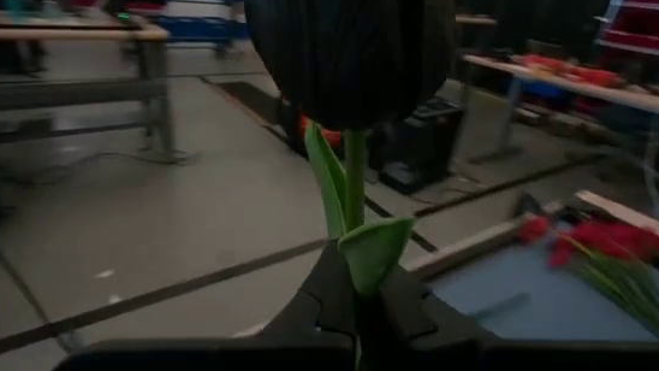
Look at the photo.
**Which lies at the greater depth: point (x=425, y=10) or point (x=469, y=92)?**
point (x=469, y=92)

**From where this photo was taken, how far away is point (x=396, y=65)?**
7.3 centimeters

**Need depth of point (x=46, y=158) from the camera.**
249.1 centimeters

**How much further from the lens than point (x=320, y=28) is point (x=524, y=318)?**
40.1 centimeters

